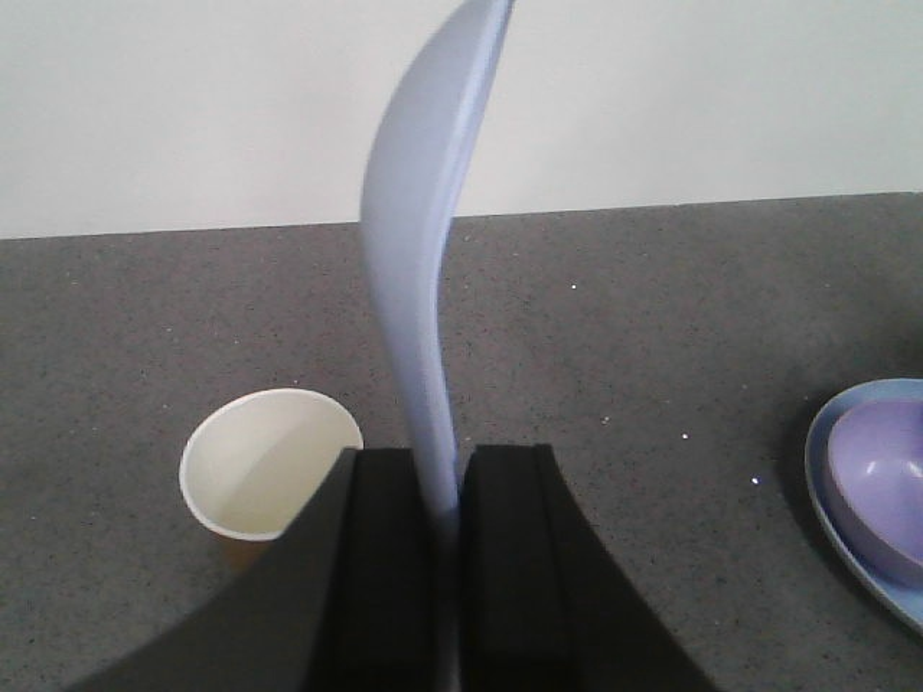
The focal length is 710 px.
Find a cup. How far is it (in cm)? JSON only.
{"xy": [257, 457], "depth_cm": 40.9}
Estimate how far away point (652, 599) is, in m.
0.447
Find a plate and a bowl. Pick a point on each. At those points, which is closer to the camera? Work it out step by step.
Plate: at (902, 599), depth ≈ 43.4 cm
Bowl: at (873, 475), depth ≈ 50.1 cm
Compare the depths: 43.4 < 50.1
Answer: plate
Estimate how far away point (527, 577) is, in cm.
8.2
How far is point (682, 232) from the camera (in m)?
0.729
